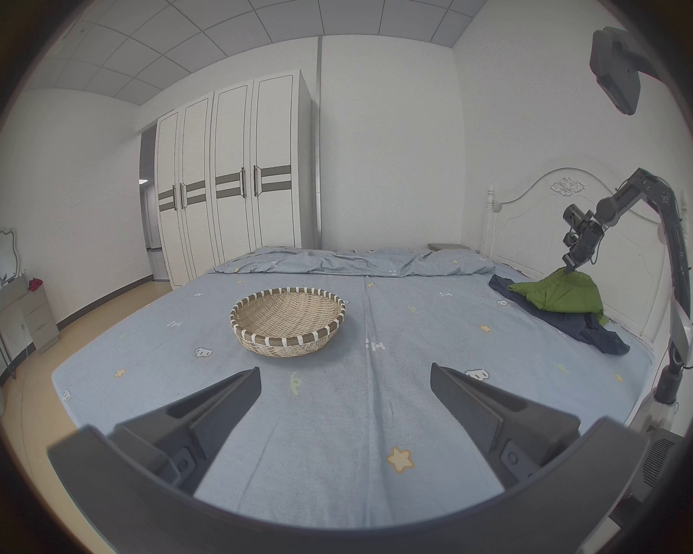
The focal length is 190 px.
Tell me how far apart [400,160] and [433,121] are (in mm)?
583

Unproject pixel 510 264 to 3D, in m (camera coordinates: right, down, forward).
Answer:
(1.159, -0.092, 1.058)

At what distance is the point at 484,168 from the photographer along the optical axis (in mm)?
1264

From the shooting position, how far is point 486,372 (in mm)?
300

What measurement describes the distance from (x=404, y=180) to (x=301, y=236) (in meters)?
1.163

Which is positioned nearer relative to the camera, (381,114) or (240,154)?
(240,154)

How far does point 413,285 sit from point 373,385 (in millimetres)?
538

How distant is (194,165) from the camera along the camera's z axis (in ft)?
3.875

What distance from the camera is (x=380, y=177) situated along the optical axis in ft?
5.569

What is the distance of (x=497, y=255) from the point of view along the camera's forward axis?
3.967ft

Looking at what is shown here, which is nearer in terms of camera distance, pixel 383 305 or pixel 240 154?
pixel 383 305

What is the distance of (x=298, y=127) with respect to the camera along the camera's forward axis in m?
1.147

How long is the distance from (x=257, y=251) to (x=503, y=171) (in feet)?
6.303

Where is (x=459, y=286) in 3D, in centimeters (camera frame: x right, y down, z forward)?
(49.6, 3.8, 75.1)

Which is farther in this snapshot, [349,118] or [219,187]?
[349,118]

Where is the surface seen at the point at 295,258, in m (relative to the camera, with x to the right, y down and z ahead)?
(-0.270, -0.100, 0.968)

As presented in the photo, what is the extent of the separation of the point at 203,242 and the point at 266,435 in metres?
1.759

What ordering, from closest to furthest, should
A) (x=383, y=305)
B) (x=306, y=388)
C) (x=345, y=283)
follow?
1. (x=306, y=388)
2. (x=383, y=305)
3. (x=345, y=283)

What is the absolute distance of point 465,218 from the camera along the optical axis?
1.743 m

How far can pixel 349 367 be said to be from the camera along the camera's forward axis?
34.5cm

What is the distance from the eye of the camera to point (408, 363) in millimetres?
351

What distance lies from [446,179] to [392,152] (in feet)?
2.028

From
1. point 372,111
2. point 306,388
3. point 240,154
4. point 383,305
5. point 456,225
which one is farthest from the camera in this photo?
point 456,225
